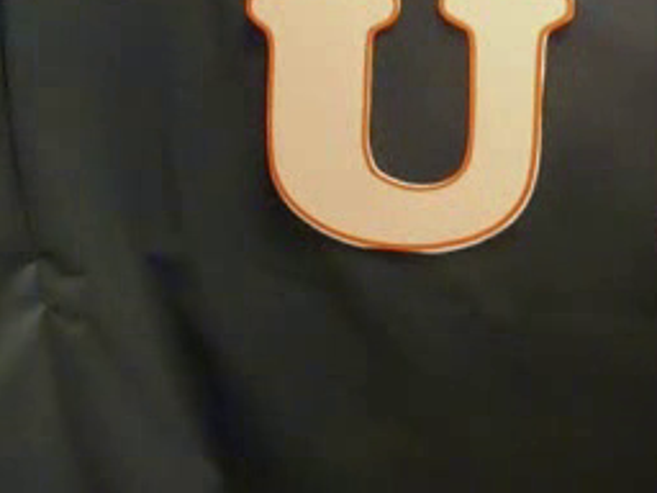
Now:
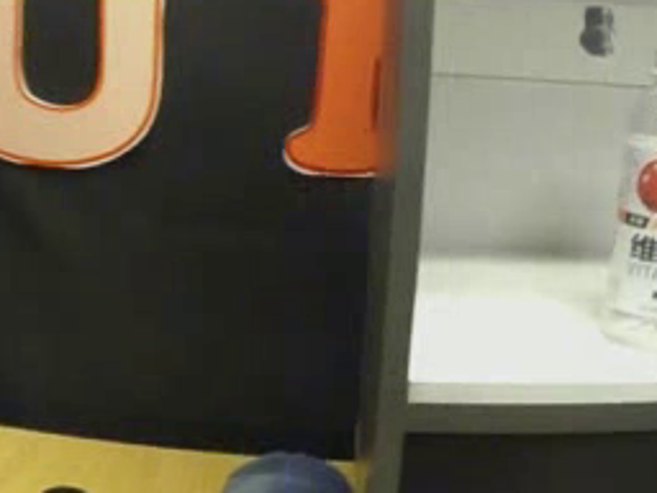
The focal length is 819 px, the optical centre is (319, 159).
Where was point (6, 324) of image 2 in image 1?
[327, 421]
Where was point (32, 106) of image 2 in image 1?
[382, 184]
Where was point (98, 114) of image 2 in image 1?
[464, 193]
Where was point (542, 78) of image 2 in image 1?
out of view
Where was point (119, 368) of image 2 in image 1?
[458, 462]
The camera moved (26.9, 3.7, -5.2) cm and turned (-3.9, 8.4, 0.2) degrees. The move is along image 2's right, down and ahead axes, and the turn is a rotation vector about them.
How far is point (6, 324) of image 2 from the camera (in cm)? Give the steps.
Match in image 1: (327, 421)
Lens distortion: too large to triangulate
Estimated depth ≈ 94.1 cm
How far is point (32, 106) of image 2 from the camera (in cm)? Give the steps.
Match in image 1: (382, 184)
Lens distortion: too large to triangulate
Estimated depth ≈ 88.9 cm
